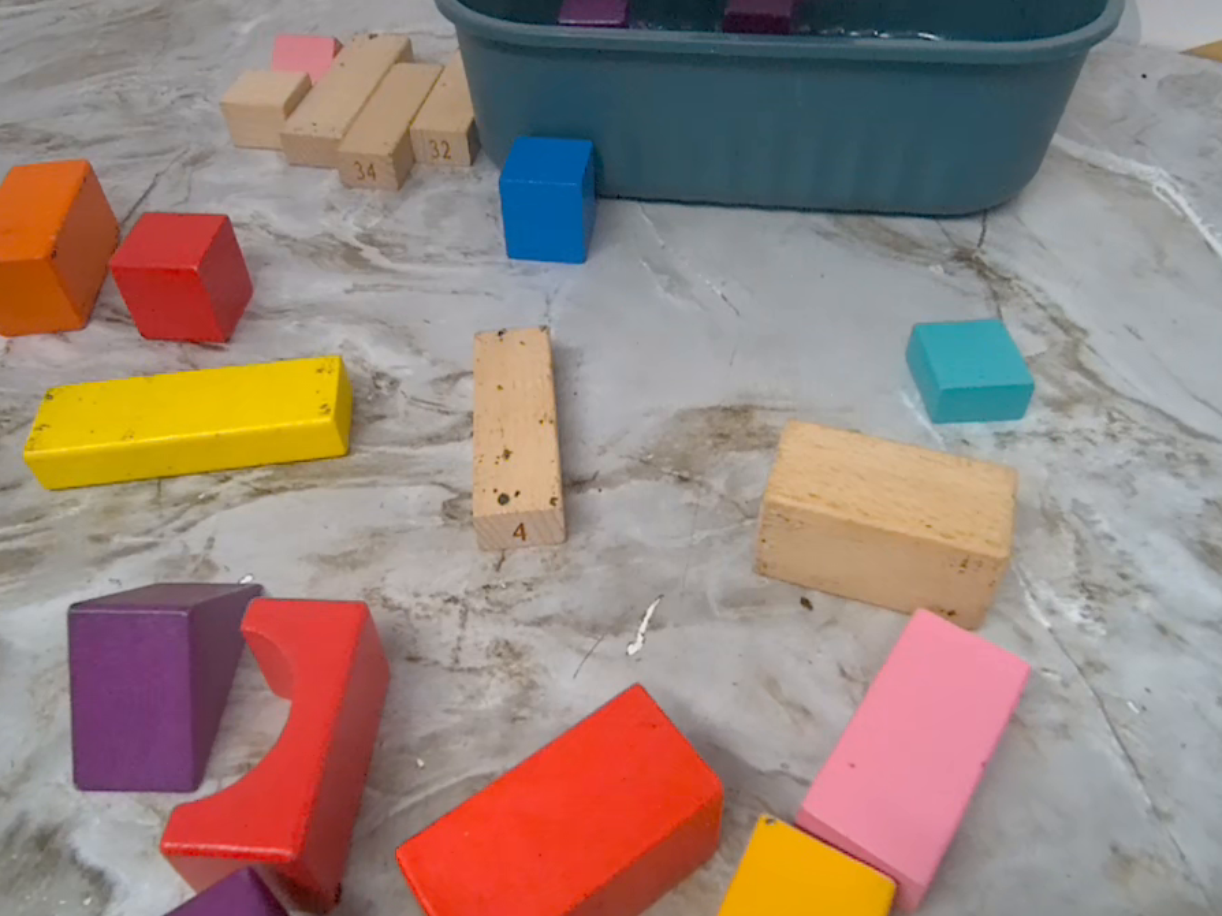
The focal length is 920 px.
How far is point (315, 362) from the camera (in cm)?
28.6
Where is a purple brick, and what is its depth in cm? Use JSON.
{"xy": [156, 643], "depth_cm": 21.3}
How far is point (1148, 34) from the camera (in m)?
0.472
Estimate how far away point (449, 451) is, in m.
0.282
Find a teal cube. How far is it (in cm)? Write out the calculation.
Location: (968, 364)
Edges: (912, 375), (1026, 368)
Apparent size = √((1026 - 912)² + (375 - 368)²) = 114 px
True size ≈ 3.3 cm
Depth = focal length × true size / apparent size = 920 × 3.3 / 114 = 26.6 cm
